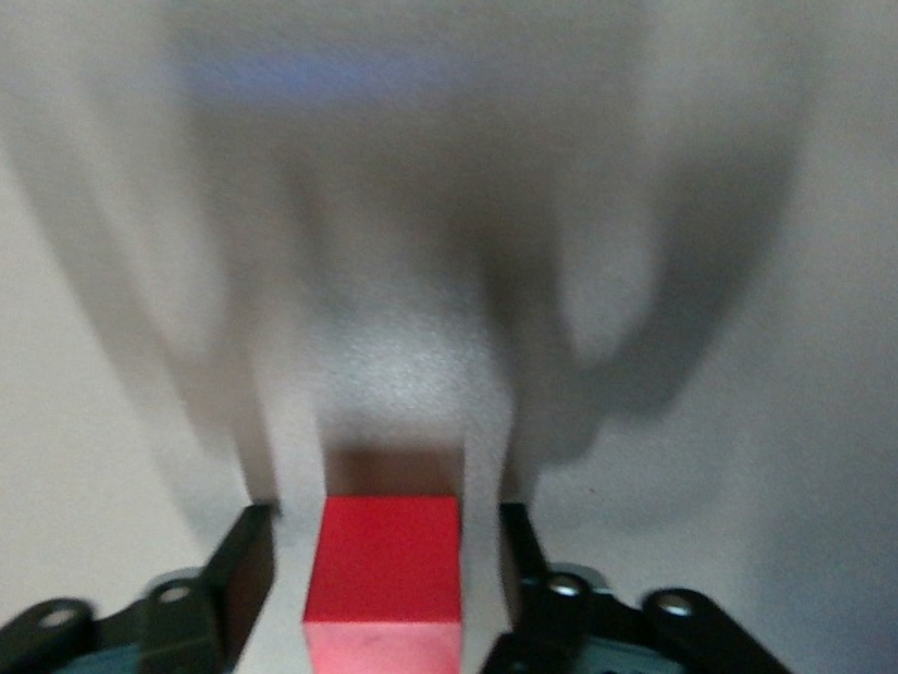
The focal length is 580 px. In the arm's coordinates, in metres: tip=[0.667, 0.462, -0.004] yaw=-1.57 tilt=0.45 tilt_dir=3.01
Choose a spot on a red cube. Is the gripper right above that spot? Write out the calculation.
Red cube: at (381, 614)
Spot straight below the gripper: (386, 519)
Error right in the image ≈ 0.004 m
Error up in the image ≈ 0.019 m (measured parallel to the ground, though from here the point appears below the landing spot)
Image right, in the arm's axes = (cos(yaw), sin(yaw)) = (cos(-1.57), sin(-1.57)) = (0.001, -1.000)
Image up, in the arm's axes = (-sin(yaw), cos(yaw)) = (1.000, 0.001)
Move = error right × image right + error up × image up = 0.004 × (0.001, -1.000) + 0.019 × (1.000, 0.001) = (0.019, -0.004) m
Goal = tip + move = (0.667, 0.462) + (0.019, -0.004) = (0.686, 0.458) m
Length of the move = √(0.019² + (-0.004)²) = 0.019 m
Lined up (within 0.02 m)? 0.019 < 0.02, so yes
